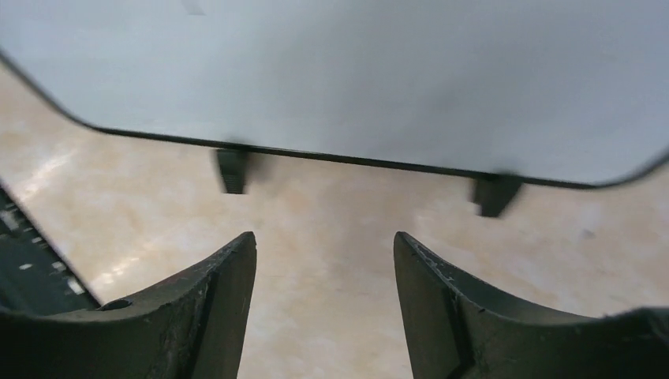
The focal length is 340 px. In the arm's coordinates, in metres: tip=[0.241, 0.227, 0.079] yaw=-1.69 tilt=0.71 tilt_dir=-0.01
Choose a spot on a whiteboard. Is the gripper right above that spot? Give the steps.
Whiteboard: at (154, 54)
Spot straight below the gripper: (337, 207)
Gap right in the image ≈ -0.067 m
Gap up in the image ≈ 0.076 m
Image right, in the arm's axes = (cos(yaw), sin(yaw)) = (cos(-1.69), sin(-1.69)) = (-0.119, -0.993)
Image up, in the arm's axes = (-sin(yaw), cos(yaw)) = (0.993, -0.119)
Move = gap right × image right + gap up × image up = -0.067 × (-0.119, -0.993) + 0.076 × (0.993, -0.119) = (0.083, 0.057) m
New position = tip + move = (0.241, 0.227) + (0.083, 0.057) = (0.324, 0.284) m
Length of the move = √(0.083² + 0.057²) = 0.101 m
Lined up (within 0.02 m)? 0.101 ≥ 0.02, so no
